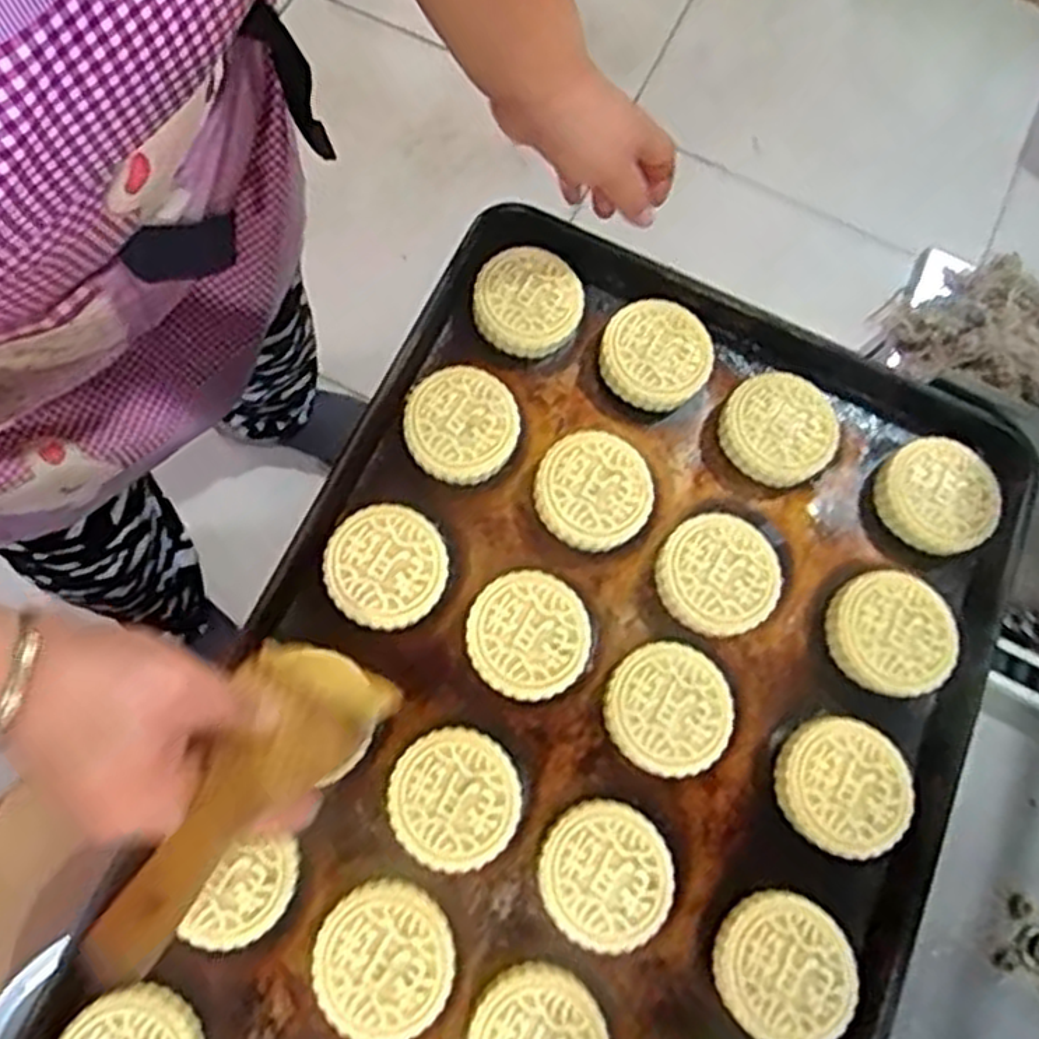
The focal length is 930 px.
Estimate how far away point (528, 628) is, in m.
0.537
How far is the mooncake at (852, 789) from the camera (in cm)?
53.2
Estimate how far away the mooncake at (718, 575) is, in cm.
56.8
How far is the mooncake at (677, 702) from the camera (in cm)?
54.0
